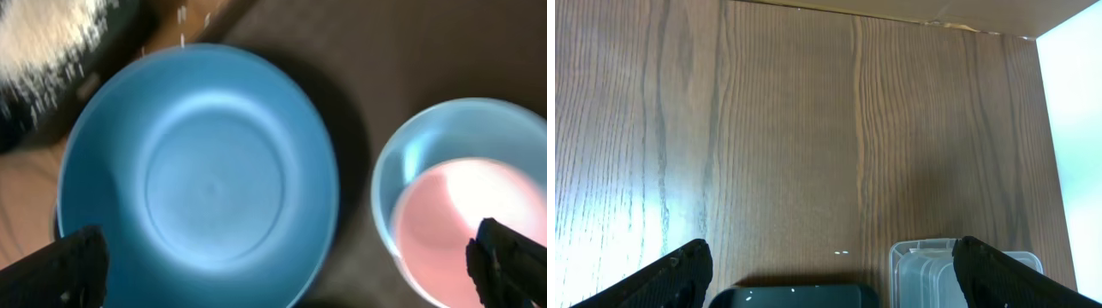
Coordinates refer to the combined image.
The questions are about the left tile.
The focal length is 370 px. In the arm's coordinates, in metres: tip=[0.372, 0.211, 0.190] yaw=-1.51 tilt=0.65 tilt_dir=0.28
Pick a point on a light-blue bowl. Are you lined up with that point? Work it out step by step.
Light-blue bowl: pixel (469, 132)
Going straight down, the gripper lands at: (323, 219)
Error right in the image ~ 0.096 m
Error up in the image ~ 0.056 m
Image right, in the arm's axes = (cos(yaw), sin(yaw)) = (cos(-1.51), sin(-1.51)) = (0.061, -0.998)
Image up, in the arm's axes = (-sin(yaw), cos(yaw)) = (0.998, 0.061)
Move = error right * image right + error up * image up = 0.096 * (0.061, -0.998) + 0.056 * (0.998, 0.061) = (0.062, -0.092) m
New position = tip + move = (0.372, 0.211) + (0.062, -0.092) = (0.434, 0.119) m
Distance to move = sqrt(0.062**2 + (-0.092)**2) = 0.111 m
Lined up (within 0.02 m)? 0.111 >= 0.02, so no
